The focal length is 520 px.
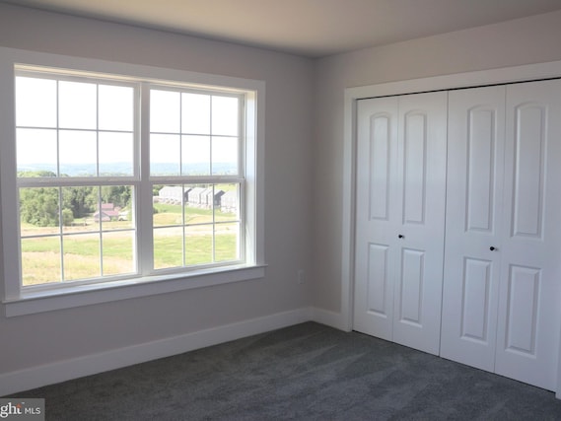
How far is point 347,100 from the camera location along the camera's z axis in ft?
15.5

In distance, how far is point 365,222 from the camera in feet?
15.5

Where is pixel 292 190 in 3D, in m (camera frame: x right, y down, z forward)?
(0.11, -0.19, 4.98)

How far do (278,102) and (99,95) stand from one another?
5.30 ft

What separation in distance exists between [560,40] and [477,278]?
1.75 metres

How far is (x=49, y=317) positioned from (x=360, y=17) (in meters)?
2.97

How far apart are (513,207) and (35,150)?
3.37 m

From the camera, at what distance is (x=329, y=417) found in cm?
319

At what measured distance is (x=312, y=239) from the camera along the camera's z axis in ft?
17.0

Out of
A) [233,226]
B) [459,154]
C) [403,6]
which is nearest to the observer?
[403,6]

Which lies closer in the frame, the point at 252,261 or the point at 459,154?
the point at 459,154

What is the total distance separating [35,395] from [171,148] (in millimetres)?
2028

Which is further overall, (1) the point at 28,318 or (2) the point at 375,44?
(2) the point at 375,44

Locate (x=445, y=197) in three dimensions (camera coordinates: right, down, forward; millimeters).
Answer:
(1300, -101, 4102)

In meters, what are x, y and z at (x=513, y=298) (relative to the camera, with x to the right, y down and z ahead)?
(1.68, 0.63, 3.73)

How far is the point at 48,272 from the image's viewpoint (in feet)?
12.2

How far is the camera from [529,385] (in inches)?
143

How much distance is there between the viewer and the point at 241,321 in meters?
4.66

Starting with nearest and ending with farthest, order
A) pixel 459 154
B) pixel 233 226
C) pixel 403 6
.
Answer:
pixel 403 6 → pixel 459 154 → pixel 233 226

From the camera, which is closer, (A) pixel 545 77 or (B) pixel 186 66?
(A) pixel 545 77

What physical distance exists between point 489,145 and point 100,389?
10.6 feet

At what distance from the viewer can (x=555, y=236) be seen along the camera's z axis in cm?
349

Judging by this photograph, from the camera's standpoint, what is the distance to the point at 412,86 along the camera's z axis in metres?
4.23
